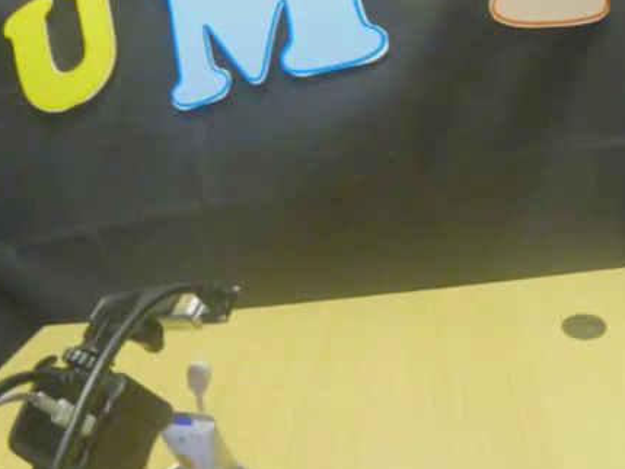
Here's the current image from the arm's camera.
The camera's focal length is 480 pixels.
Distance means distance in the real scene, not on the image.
**Question:** For the log: distance between point (102, 171) and point (593, 67)?
**Answer:** 0.777m

**Question:** Checking: how far is point (536, 259) from my camera right now?
**Answer:** 0.589m

**Question:** Guess how far point (102, 171) is from the lens.
**Answer:** 0.773m

**Question:** If I'm looking through this camera, how far away is point (51, 315)?
**Answer:** 0.896m

**Question:** Is the camera more than 0.43m away from point (54, 267)? Return a boolean.
**Answer:** True

